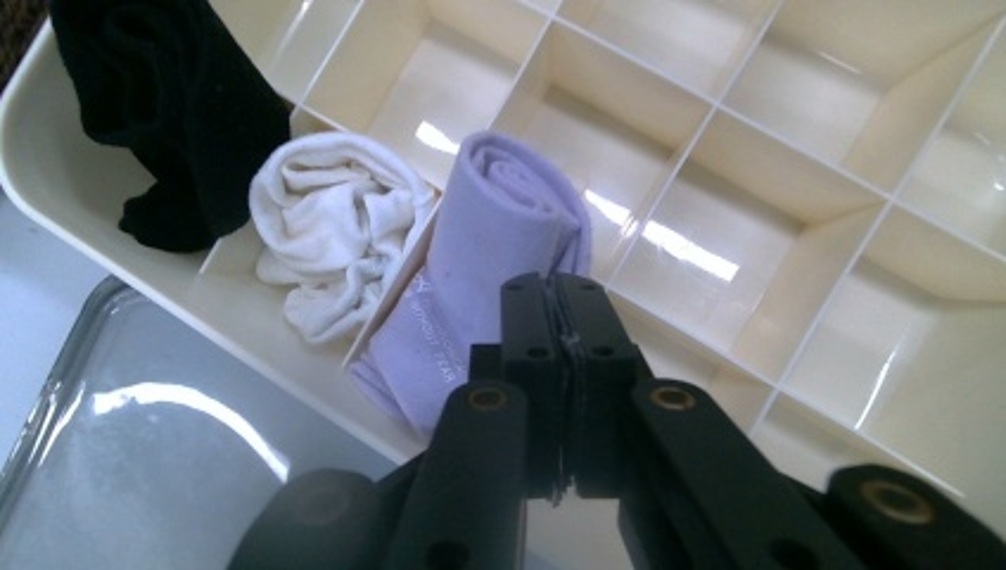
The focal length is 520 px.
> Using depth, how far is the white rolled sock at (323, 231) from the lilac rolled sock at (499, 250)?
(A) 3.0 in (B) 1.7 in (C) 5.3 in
A
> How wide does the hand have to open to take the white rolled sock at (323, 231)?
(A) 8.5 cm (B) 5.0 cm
B
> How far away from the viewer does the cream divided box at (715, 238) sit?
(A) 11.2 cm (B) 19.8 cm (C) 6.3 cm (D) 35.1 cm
B
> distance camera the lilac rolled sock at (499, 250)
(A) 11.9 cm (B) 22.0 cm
A
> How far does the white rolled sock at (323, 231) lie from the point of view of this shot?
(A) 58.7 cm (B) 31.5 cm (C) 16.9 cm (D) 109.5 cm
C
